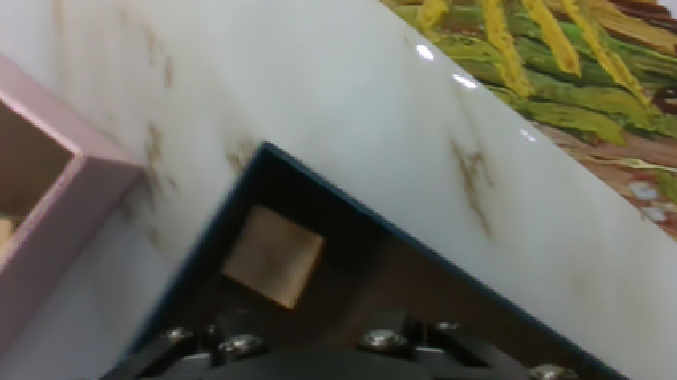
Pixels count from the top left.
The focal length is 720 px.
- With the gripper opened to 0.8 in, will the small wooden block @ <276, 250> fit between the fingers? True or false?
= false
- The pink box and the small wooden block @ <276, 250>: which of them is farther from the lens?
= small wooden block
